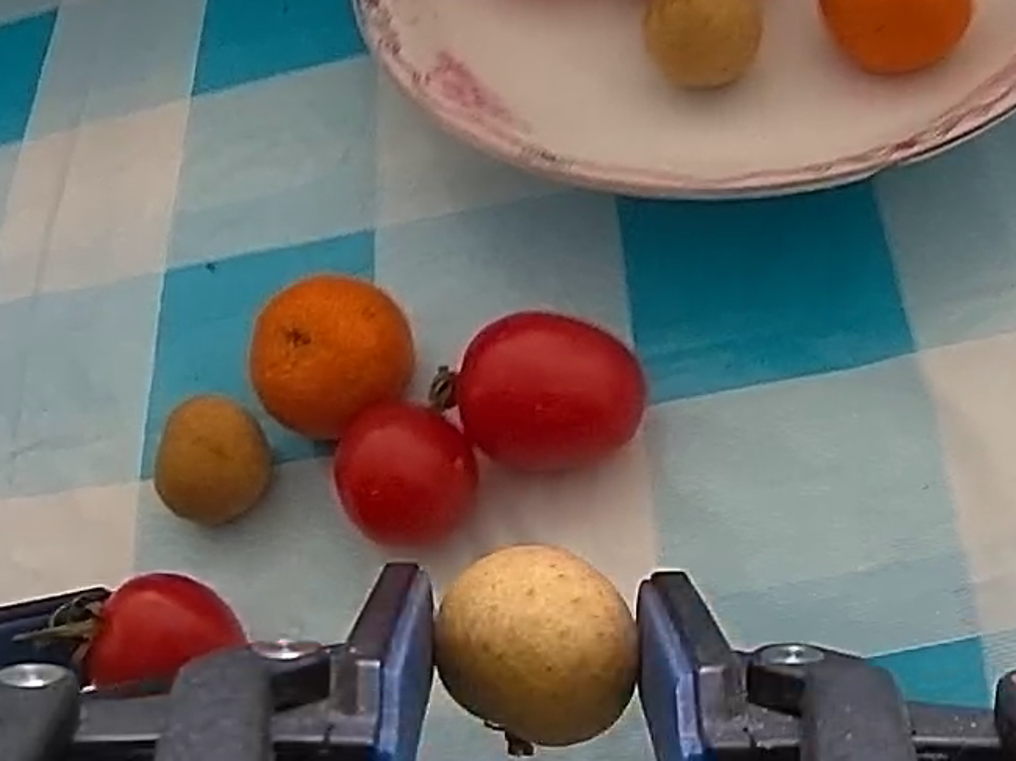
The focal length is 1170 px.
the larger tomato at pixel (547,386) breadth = 3.6cm.
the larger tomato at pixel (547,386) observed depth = 21.1cm.
